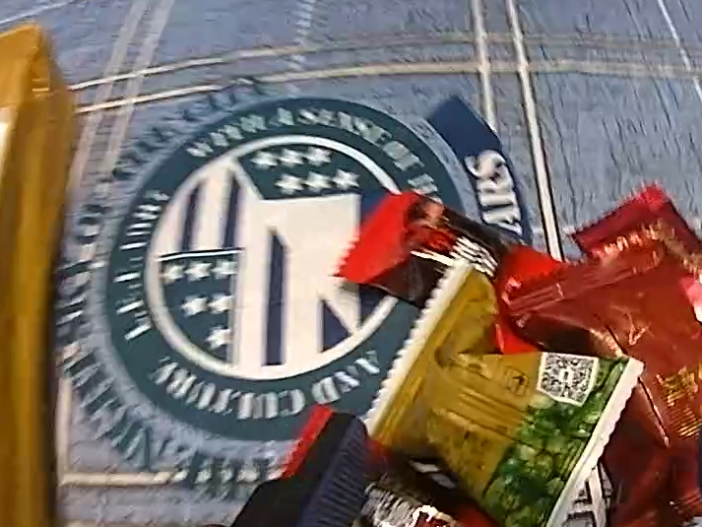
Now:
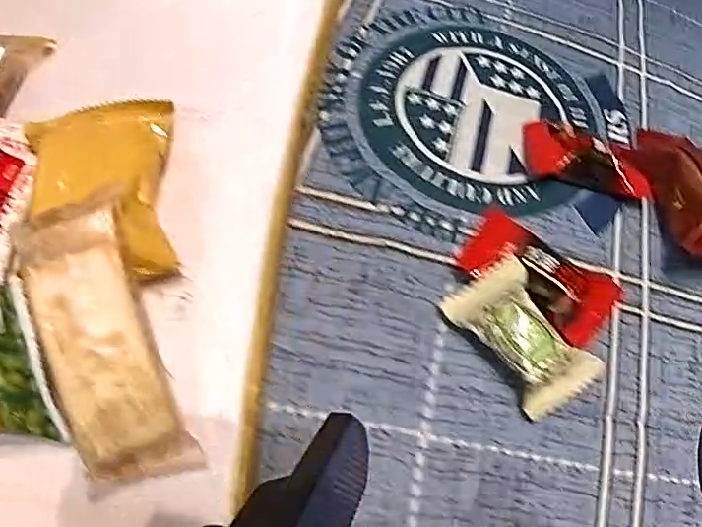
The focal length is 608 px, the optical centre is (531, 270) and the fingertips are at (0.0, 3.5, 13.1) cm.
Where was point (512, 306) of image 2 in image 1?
out of view
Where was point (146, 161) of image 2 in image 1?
out of view
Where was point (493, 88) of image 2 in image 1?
[284, 199]
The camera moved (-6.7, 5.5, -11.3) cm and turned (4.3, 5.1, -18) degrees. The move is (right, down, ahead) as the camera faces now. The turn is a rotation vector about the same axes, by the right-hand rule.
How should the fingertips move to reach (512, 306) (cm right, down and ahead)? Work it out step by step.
Match in image 1: out of view, so can't triangulate
Estimated depth ≈ 21.8 cm
Right of the camera = (x - centre x) · depth / focal length = (512 - 531) · 21.8 / 608 = -0.7 cm
Down from the camera = (y - centre y) · depth / focal length = (306 - 270) · 21.8 / 608 = 1.3 cm
Offset = (right, down, depth) - fingertips = (-0.7, 1.3, 21.8) - (0.0, 3.5, 13.1) = (-0.7, -2.2, 8.7) cm
Between the fingers? no
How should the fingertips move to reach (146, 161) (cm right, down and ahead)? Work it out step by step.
Match in image 1: out of view, so can't triangulate
Estimated depth ≈ 18.2 cm
Right of the camera ≈ -13.7 cm
Down from the camera ≈ -3.9 cm
Offset = (right, down, depth) - fingertips = (-13.7, -3.9, 18.2) - (0.0, 3.5, 13.1) = (-13.7, -7.4, 5.1) cm
Between the fingers? no
